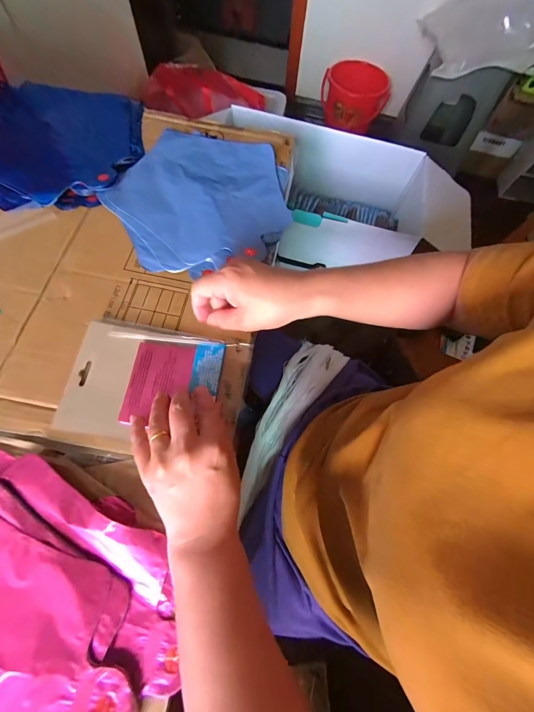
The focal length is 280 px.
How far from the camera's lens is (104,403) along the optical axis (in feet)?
0.926

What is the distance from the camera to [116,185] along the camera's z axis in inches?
14.73

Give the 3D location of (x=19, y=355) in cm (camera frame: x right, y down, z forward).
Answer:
(-26.3, 0.0, 29.4)

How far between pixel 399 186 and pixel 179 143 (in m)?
0.542

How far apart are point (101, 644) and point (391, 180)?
0.912 metres

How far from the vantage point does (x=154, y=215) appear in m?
0.366

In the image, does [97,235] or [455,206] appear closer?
[97,235]

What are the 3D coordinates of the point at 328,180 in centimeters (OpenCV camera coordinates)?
(15.8, -44.9, 70.7)

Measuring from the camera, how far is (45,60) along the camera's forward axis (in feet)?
3.190

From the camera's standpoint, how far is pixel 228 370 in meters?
0.309

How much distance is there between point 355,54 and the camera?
1.568 m

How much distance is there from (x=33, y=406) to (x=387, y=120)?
263.2 cm

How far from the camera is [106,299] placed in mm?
325

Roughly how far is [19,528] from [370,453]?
1.042 ft

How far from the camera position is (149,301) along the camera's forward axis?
0.330 m

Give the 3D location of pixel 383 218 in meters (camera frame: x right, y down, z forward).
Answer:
(0.292, -0.344, 0.694)

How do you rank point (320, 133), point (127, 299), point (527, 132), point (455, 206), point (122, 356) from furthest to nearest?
point (527, 132) > point (455, 206) > point (320, 133) > point (127, 299) > point (122, 356)

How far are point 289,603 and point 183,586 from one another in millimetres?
263

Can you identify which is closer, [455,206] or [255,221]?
[255,221]

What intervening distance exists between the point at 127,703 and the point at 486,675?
0.242m

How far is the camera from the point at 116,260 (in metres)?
0.346

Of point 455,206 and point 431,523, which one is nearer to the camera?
point 431,523

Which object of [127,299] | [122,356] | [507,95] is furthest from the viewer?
[507,95]
